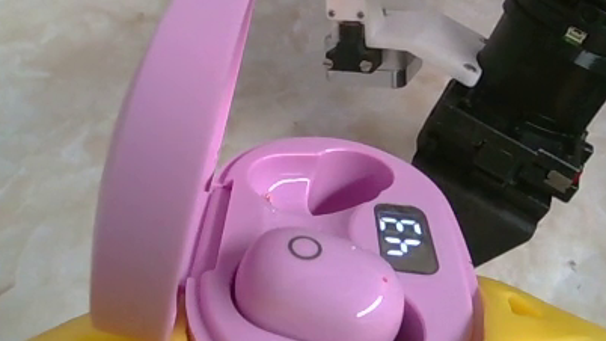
Operator: If the image were cropped to keep only x >= width / 2, would the part of the pink charging case at pixel (177, 225) be cut out?
Robot: Yes
Operator: Which side of centre, right or left, is the only one the part of the pink charging case at pixel (177, 225) is present in?
Robot: Left
Operator: Would the left-right distance between the lid at pixel (163, 154) and the earbud at pixel (314, 288) start shrinking if the lid at pixel (163, 154) rolled toward the left of the picture?
Robot: No
Operator: Looking at a see-through print of this image from behind, is the lid at pixel (163, 154) to the left or right of the earbud at pixel (314, 288)?
Robot: Right
Operator: In top-left-origin pixel coordinates, would checking whether the y of the lid at pixel (163, 154) is below the y of the earbud at pixel (314, 288) numerically return true?
Robot: Yes
Operator: Scanning the photo from top to bottom, do you reach the lid at pixel (163, 154) before the earbud at pixel (314, 288)?
Robot: Yes
